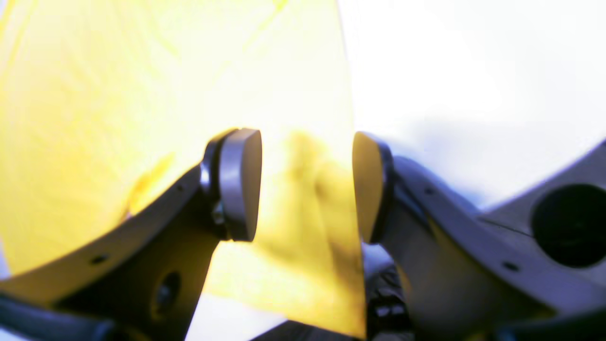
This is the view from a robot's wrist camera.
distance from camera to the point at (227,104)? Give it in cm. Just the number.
19.2
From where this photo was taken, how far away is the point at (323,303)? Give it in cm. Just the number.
16.8
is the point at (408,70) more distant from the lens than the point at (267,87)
no
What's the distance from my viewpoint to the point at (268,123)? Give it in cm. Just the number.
18.0
